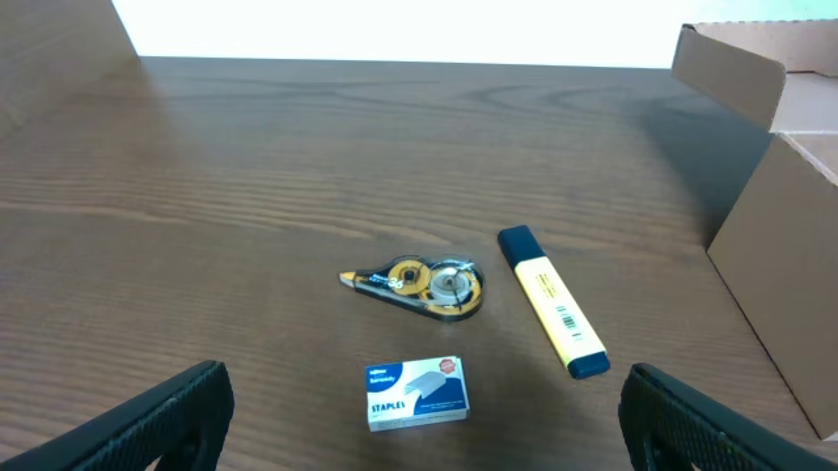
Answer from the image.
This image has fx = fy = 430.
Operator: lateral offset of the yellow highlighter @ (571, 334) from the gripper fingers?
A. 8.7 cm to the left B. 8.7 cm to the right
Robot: B. 8.7 cm to the right
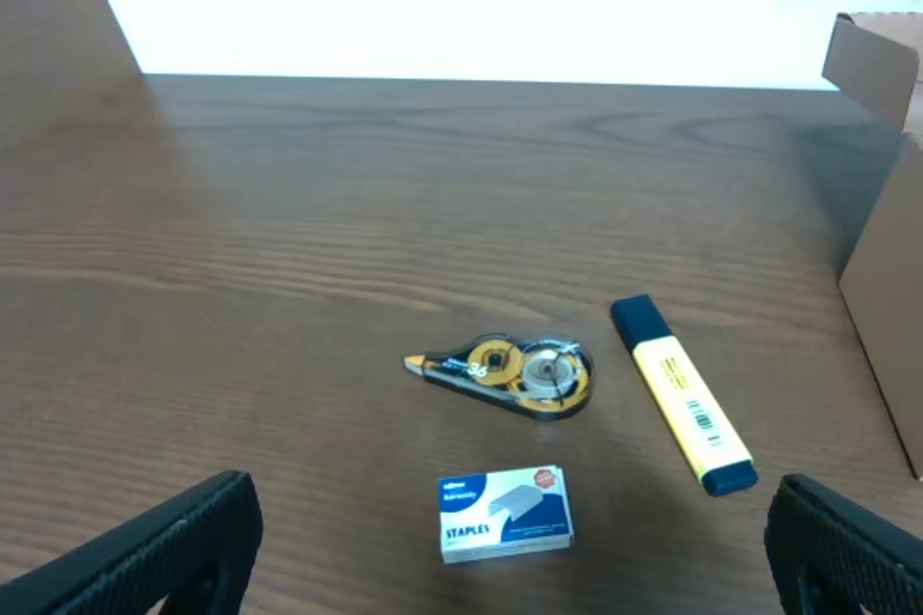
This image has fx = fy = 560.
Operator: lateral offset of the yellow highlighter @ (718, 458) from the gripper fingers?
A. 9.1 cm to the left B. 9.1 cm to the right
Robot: B. 9.1 cm to the right
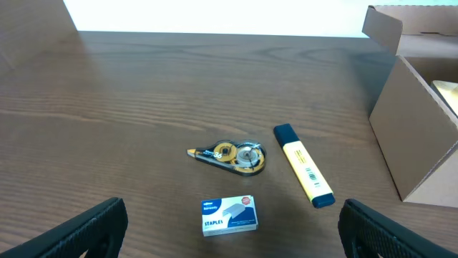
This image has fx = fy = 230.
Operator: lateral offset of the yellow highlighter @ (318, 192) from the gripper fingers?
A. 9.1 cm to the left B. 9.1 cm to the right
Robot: B. 9.1 cm to the right
